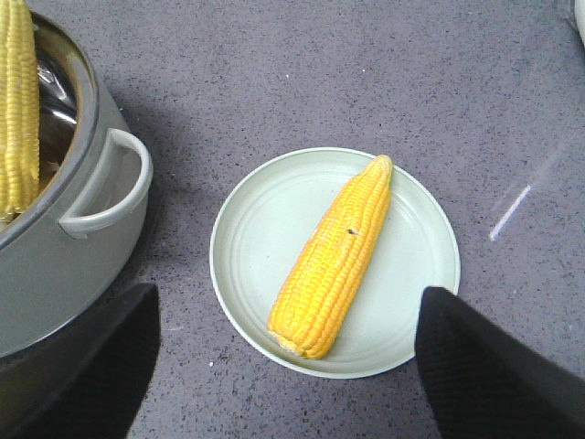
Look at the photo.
Query: What does the corn located at 320,288 measure across? Roughly is fine. Don't use digits.
Result: Five centimetres.
Query: What's the distance between the corn located at 320,288 and the white plate located at 271,214? Roughly is fine. Don't use digits.
Result: Ten centimetres.
